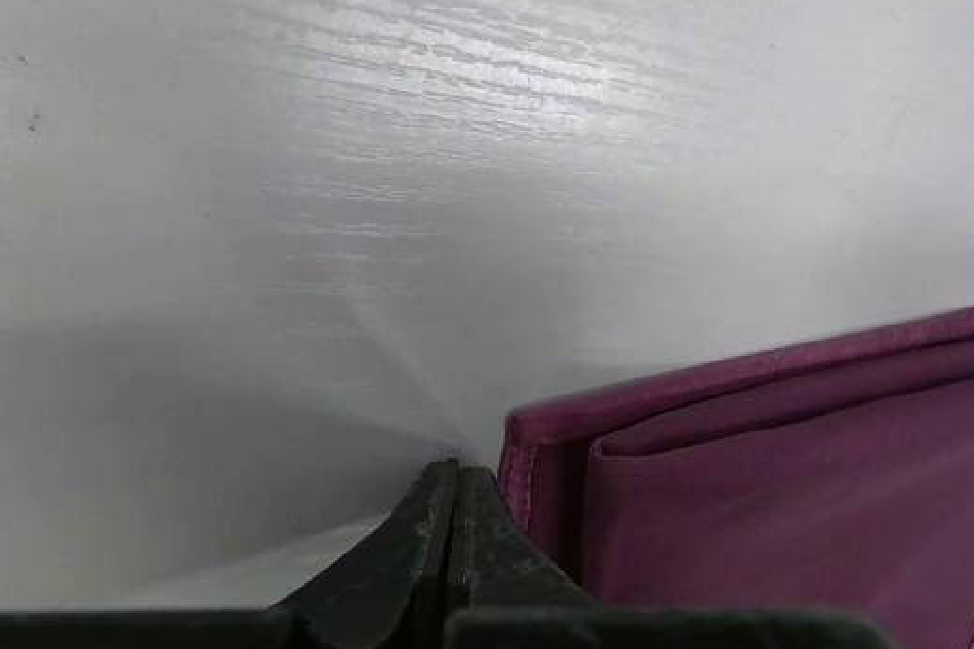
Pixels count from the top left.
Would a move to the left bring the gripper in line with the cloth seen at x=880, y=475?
Nope.
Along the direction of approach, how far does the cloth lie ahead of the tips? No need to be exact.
Approximately 4 cm.
